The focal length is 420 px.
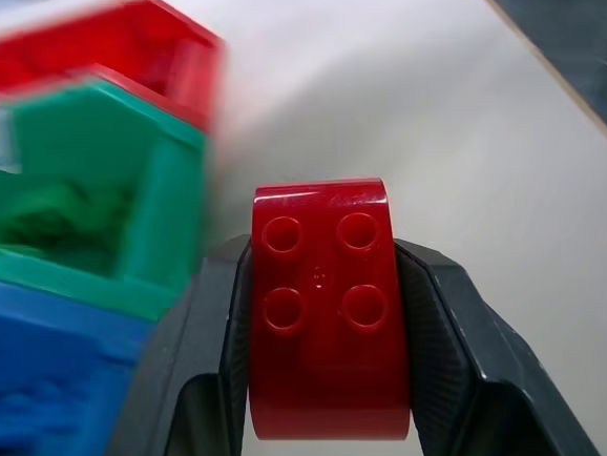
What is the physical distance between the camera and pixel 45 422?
0.508 feet

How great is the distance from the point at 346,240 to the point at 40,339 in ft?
0.39

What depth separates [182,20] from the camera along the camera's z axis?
0.958 ft

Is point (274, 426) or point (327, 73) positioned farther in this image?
point (327, 73)

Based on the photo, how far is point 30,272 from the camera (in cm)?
13.8

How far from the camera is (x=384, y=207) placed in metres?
0.09

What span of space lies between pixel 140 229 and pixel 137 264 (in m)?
0.02

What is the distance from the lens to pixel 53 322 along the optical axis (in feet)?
0.44

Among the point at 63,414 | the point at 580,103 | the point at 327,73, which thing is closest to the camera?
the point at 63,414

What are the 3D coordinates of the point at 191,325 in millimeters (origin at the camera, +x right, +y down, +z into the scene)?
(-17, 15, 61)

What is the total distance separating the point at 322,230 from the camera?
8.8 cm

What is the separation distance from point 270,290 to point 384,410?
0.03 metres

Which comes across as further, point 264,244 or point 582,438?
point 264,244

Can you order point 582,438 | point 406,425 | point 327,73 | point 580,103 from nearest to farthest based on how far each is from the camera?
point 582,438
point 406,425
point 580,103
point 327,73

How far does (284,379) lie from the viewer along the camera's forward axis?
7.9 cm

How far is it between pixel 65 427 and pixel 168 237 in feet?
0.27

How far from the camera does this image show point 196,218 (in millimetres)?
202

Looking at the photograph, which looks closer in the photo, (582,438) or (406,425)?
(582,438)

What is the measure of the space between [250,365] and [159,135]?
0.17m

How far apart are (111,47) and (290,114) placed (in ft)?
0.49

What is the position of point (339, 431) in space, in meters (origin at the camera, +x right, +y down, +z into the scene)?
(0.007, 0.039, 0.080)

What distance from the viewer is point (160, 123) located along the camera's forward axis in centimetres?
20.9

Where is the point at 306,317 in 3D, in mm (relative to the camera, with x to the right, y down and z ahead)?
(0, 17, 80)
